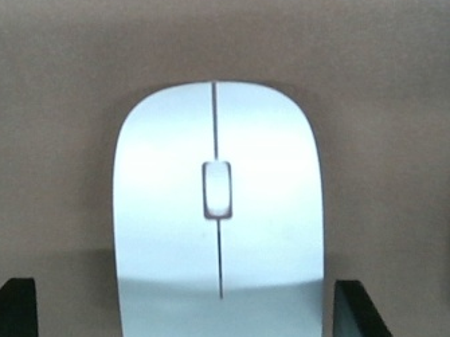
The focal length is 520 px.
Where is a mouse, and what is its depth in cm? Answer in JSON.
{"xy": [218, 206], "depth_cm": 13.4}
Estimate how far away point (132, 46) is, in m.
0.15
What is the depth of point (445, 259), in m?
0.16
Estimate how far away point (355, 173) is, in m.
0.16
